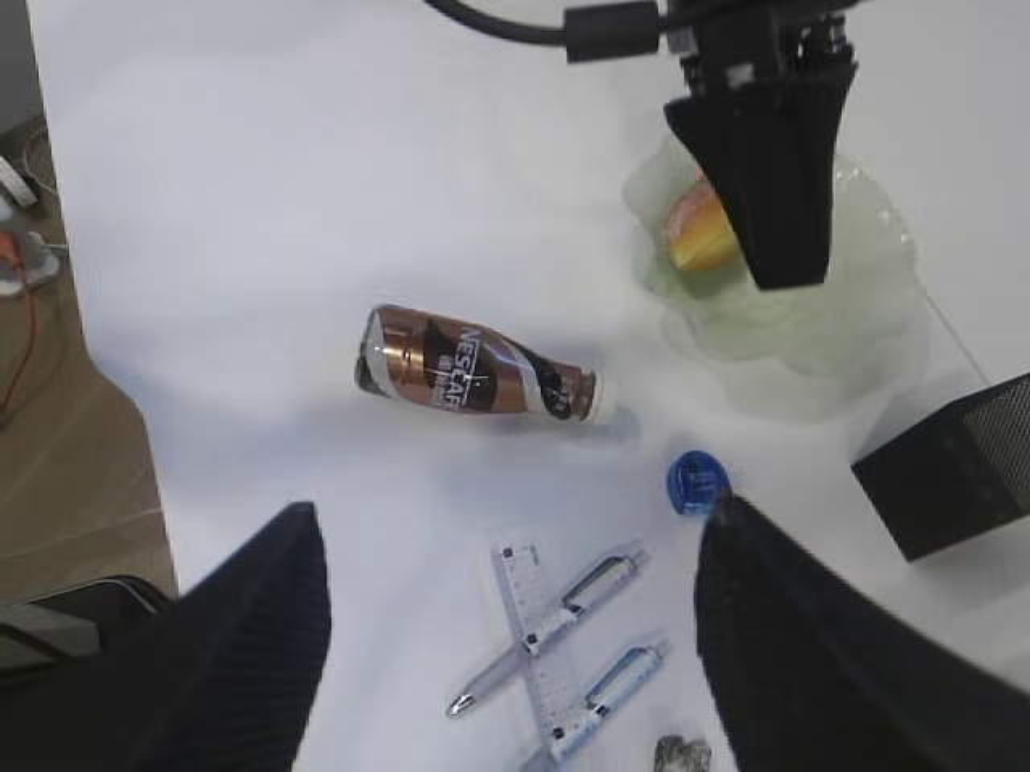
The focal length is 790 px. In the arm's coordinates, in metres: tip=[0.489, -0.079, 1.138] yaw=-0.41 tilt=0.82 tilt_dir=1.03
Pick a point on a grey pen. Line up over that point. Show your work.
Grey pen: pixel (613, 571)
Where the gripper would land: (409, 639)
Gap right in the image ≈ 0.121 m
Gap up in the image ≈ 0.037 m
Image right, in the arm's axes = (cos(yaw), sin(yaw)) = (cos(-0.41), sin(-0.41)) = (0.917, -0.399)
Image up, in the arm's axes = (-sin(yaw), cos(yaw)) = (0.399, 0.917)
Move = gap right × image right + gap up × image up = 0.121 × (0.917, -0.399) + 0.037 × (0.399, 0.917) = (0.126, -0.014) m
Goal = tip + move = (0.489, -0.079) + (0.126, -0.014) = (0.615, -0.093) m
Distance to move = √(0.126² + (-0.014)²) = 0.127 m
Lined up already (within 0.02 m)? 0.127 ≥ 0.02, so no
